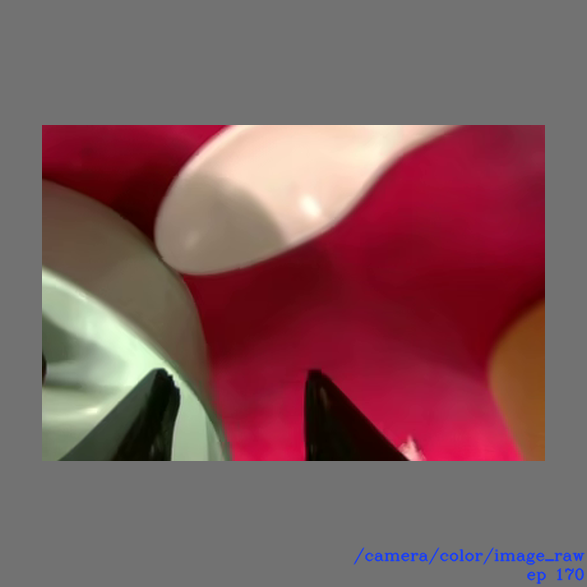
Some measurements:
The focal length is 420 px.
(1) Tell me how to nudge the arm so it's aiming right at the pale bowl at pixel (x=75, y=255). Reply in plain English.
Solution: Just 0.030 m to the left and 0.036 m up.
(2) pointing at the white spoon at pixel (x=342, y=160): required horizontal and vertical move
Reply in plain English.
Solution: Go 0.023 m to the right and 0.049 m up.
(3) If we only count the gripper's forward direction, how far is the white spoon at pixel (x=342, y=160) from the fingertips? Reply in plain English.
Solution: Looks like 0.017 m.
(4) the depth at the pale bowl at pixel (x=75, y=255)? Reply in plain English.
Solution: Somewhere near 0.077 m.
